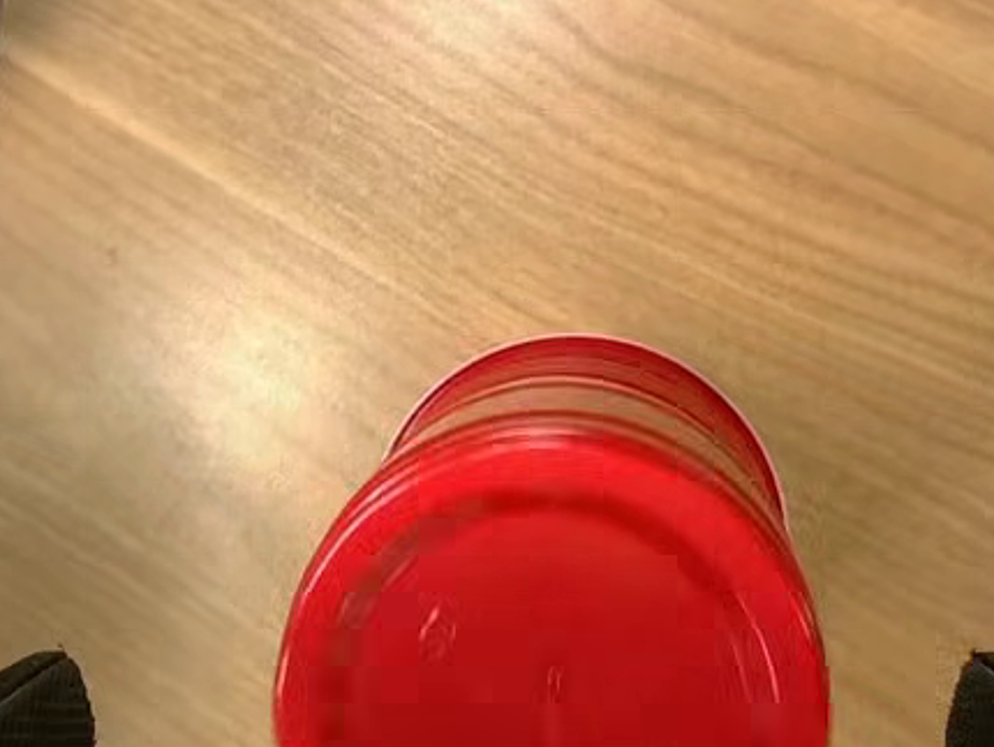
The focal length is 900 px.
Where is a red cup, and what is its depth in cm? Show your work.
Location: (553, 694)
Edge pixels: (287, 631), (817, 631)
Size in pixels = 817 − 287 = 530 px
Physical size ≈ 5.8 cm
Depth = focal length × physical size ÷ size in pixels = 900 × 5.8 ÷ 530 = 9.8 cm
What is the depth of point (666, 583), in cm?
9.5
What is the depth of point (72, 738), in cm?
9.3
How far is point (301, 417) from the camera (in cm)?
21.7
